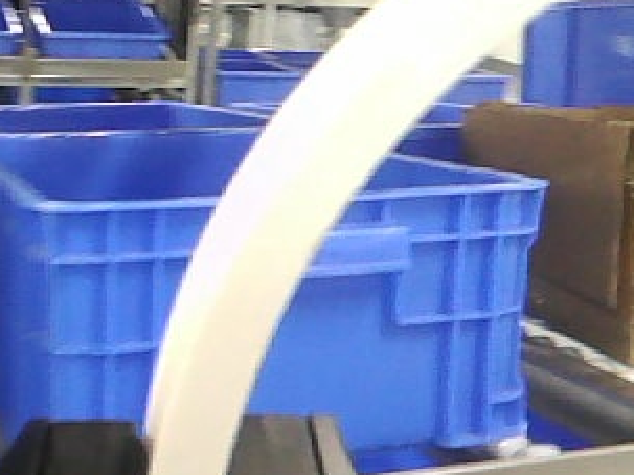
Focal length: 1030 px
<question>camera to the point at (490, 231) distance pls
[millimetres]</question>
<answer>648 mm.</answer>
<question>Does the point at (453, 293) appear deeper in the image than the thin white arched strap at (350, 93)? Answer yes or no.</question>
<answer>Yes.</answer>
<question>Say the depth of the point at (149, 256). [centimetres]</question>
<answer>54.2 cm.</answer>
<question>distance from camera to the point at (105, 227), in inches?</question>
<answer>20.6 in.</answer>
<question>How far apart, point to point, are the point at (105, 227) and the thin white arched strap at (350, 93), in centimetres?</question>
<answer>44.1 cm.</answer>
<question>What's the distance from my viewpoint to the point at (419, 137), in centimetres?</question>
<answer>114.6 cm.</answer>
